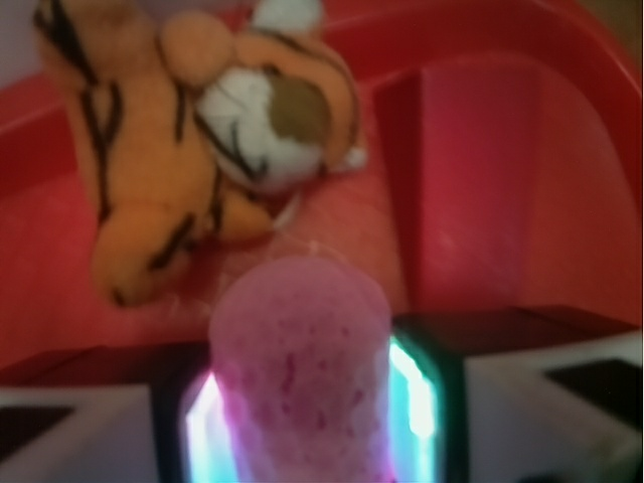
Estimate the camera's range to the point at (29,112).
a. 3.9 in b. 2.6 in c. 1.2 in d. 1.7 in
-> b
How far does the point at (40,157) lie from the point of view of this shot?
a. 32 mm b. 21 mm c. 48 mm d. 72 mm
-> d
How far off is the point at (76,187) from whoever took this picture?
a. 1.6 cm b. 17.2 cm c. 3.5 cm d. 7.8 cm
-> d
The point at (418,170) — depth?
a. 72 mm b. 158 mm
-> a
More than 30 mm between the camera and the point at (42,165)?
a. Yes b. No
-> a
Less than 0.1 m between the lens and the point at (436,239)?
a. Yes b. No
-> a
